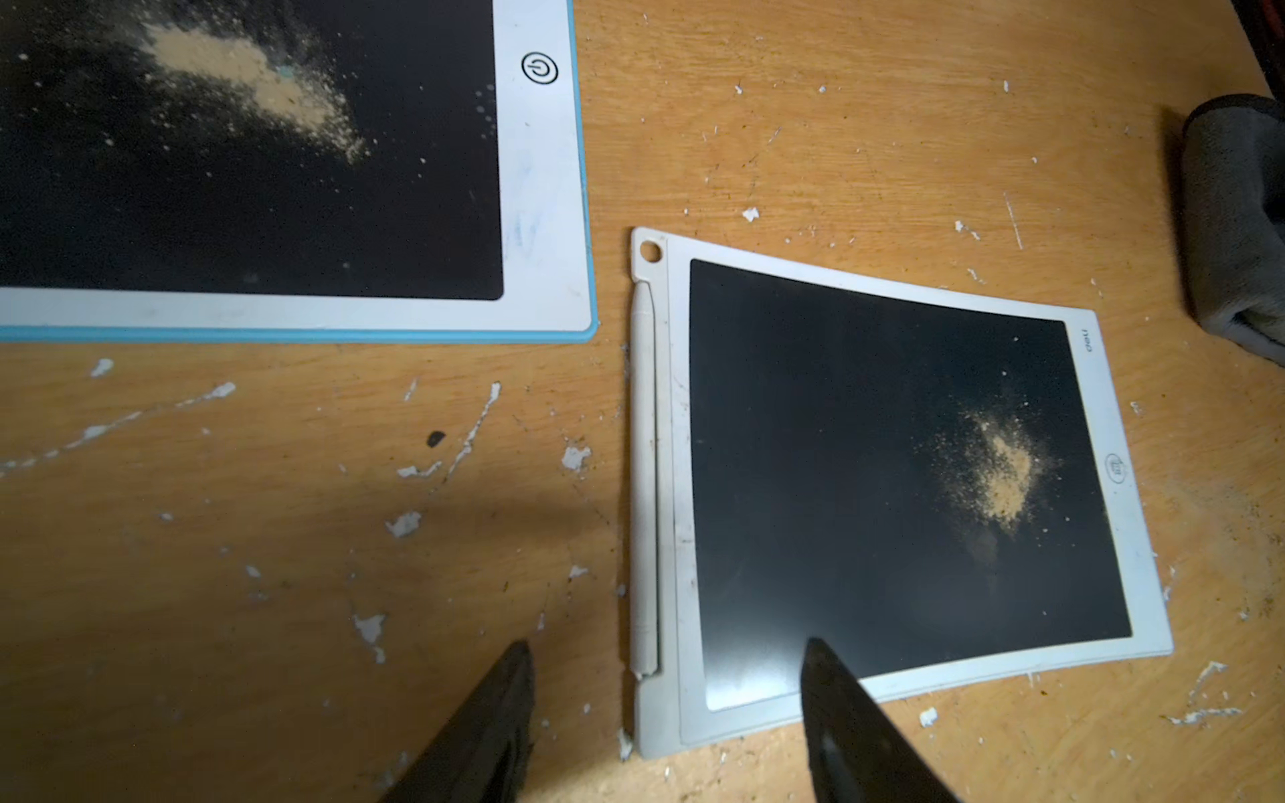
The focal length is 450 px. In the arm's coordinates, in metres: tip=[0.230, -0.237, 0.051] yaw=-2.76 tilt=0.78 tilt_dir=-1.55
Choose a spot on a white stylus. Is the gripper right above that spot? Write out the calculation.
White stylus: pixel (643, 473)
Going straight down, the gripper lands at: (608, 621)
Gap right in the picture ≈ 0.010 m
Gap up in the picture ≈ 0.041 m
Picture right, in the arm's axes = (cos(yaw), sin(yaw)) = (cos(-2.76), sin(-2.76)) = (-0.928, -0.372)
Picture up, in the arm's axes = (-sin(yaw), cos(yaw)) = (0.372, -0.928)
Move = gap right × picture right + gap up × picture up = 0.010 × (-0.928, -0.372) + 0.041 × (0.372, -0.928) = (0.006, -0.042) m
Target = tip + move = (0.230, -0.237) + (0.006, -0.042) = (0.236, -0.279) m
Length of the move = √(0.006² + (-0.042)²) = 0.042 m
Lined up (within 0.02 m)? 0.042 ≥ 0.02, so no
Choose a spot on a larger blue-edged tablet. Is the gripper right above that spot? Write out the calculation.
Larger blue-edged tablet: pixel (542, 209)
Going straight down, the gripper lands at: (608, 621)
Gap right in the picture ≈ -0.027 m
Gap up in the picture ≈ 0.123 m
Picture right, in the arm's axes = (cos(yaw), sin(yaw)) = (cos(-2.76), sin(-2.76)) = (-0.928, -0.372)
Picture up, in the arm's axes = (-sin(yaw), cos(yaw)) = (0.372, -0.928)
Move = gap right × picture right + gap up × picture up = -0.027 × (-0.928, -0.372) + 0.123 × (0.372, -0.928) = (0.071, -0.104) m
Target = tip + move = (0.230, -0.237) + (0.071, -0.104) = (0.301, -0.341) m
Length of the move = √(0.071² + (-0.104)²) = 0.126 m
Lined up (within 0.02 m)? 0.126 ≥ 0.02, so no
